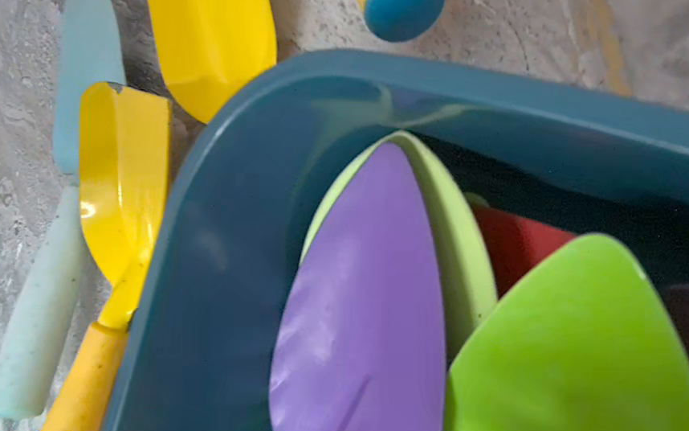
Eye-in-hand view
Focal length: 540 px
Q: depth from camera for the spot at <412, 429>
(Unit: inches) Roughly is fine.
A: Close to 5 inches.
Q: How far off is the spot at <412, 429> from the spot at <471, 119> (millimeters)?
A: Looks like 69 millimeters.
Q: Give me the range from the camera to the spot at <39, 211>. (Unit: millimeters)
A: Approximately 335 millimeters.
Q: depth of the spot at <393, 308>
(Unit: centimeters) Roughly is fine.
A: The depth is 13 centimeters.
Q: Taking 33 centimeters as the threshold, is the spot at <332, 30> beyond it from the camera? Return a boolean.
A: false
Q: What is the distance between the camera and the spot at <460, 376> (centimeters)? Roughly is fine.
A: I'd estimate 12 centimeters.
